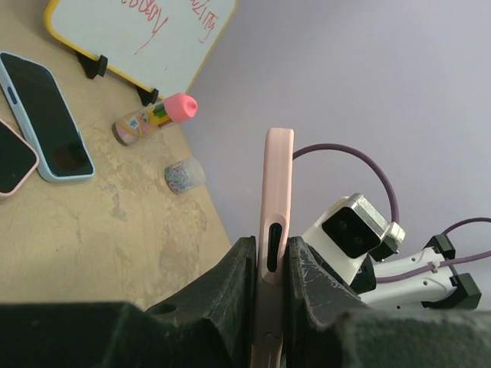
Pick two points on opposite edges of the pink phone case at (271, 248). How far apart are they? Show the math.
Actual size ≈ 1.0 cm
Opposite edges: (257, 247), (284, 249)
Size in the image = √((284 − 257)² + (249 − 247)²) = 27 px
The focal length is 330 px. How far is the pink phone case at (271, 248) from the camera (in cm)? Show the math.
Depth = focal length × actual size / size in the image = 330 × 1.0 / 27 = 12.2 cm
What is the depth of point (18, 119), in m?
0.344
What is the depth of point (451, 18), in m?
0.733
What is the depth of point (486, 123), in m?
0.743
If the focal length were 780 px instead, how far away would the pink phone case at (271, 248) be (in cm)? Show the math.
Depth = focal length × actual size / size in the image = 780 × 1.0 / 27 = 28.9 cm
